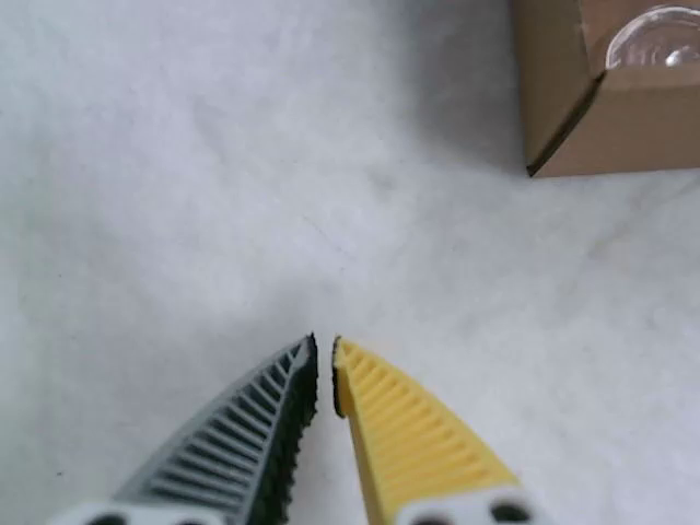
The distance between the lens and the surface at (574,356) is 16.6 cm.
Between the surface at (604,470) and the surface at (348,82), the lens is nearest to the surface at (604,470).
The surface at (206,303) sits 18.2 cm from the camera.
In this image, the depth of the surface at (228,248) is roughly 18.5 cm.
